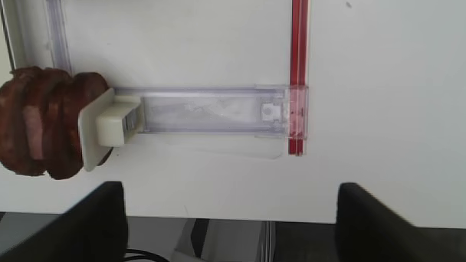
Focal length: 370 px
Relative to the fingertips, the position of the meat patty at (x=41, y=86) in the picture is higher.
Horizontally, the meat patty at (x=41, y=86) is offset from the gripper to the left.
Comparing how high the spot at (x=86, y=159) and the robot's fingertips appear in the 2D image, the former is higher.
